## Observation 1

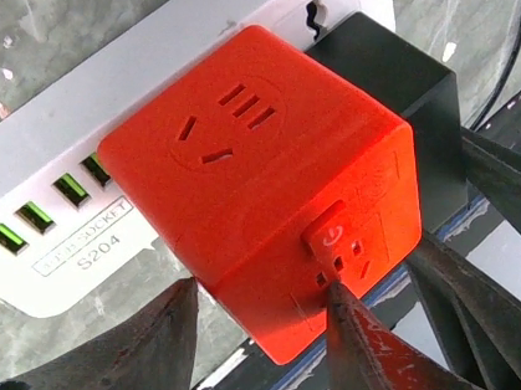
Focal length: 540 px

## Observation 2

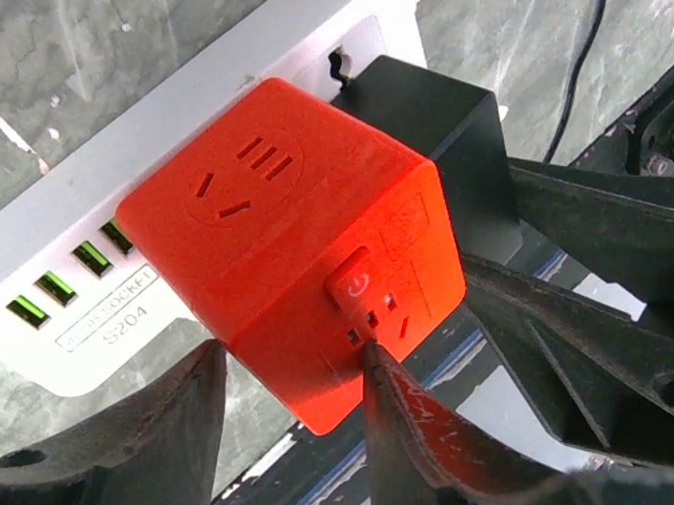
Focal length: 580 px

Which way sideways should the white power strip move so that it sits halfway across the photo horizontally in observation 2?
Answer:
right
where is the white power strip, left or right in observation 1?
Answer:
left
